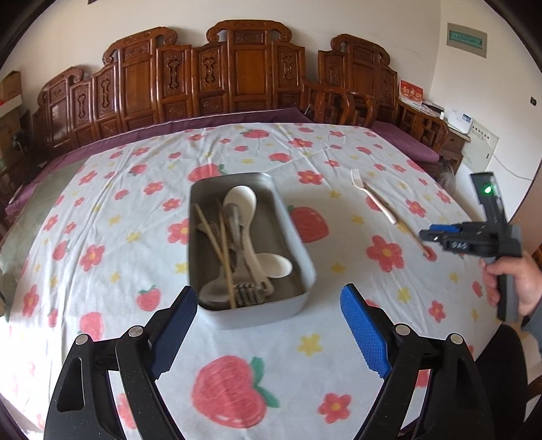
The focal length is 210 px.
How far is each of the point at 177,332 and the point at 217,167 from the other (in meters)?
0.393

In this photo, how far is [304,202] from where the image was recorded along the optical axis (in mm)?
358

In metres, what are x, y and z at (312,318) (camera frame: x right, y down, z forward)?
(0.047, 0.109, 0.213)

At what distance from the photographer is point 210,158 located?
462 millimetres

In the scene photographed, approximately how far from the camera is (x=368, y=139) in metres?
0.647

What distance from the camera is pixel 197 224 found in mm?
287

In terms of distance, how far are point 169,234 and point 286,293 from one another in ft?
0.630

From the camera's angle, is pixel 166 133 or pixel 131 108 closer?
pixel 166 133

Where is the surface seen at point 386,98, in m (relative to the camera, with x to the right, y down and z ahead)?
(0.891, -0.958, 1.258)

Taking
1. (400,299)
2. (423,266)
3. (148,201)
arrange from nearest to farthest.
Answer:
1. (400,299)
2. (423,266)
3. (148,201)

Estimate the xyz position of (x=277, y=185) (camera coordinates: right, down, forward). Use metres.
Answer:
(0.012, -0.064, 0.391)

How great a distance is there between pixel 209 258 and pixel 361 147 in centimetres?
54.6

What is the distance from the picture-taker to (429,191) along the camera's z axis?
44.1 cm

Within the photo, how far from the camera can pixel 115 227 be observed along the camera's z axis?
0.294 metres

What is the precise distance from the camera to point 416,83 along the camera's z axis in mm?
1229

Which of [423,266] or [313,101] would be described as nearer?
[423,266]

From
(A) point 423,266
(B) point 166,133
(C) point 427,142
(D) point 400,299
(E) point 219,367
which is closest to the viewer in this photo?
(E) point 219,367

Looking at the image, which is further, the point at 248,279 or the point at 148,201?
the point at 148,201

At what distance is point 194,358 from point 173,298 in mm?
77

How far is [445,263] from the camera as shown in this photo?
0.888 ft

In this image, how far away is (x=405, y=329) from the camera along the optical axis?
6.7cm

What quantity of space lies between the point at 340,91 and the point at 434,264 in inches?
31.55

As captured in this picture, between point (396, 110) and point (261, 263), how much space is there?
1.711m
